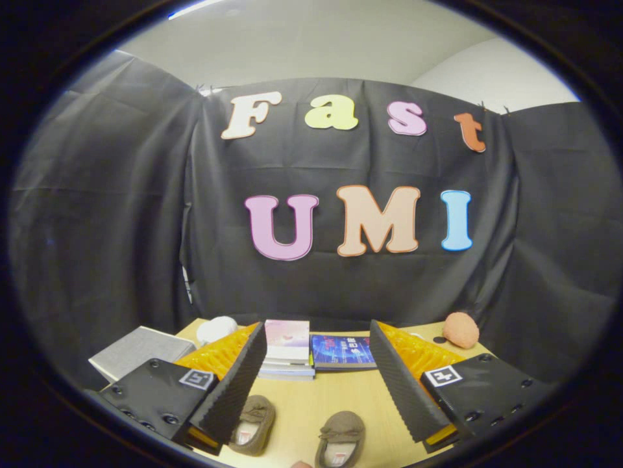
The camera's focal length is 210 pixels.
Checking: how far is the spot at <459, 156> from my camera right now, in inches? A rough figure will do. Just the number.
29

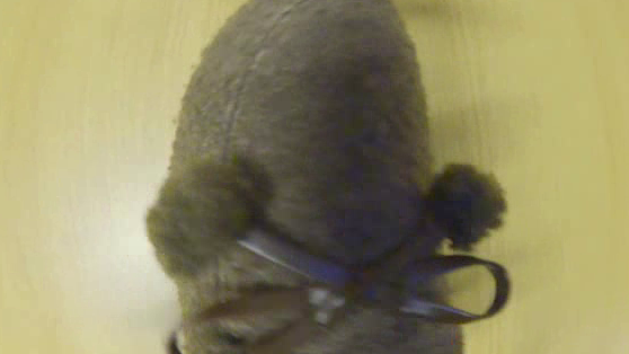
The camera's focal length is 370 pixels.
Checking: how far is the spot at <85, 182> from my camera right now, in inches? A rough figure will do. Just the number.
6

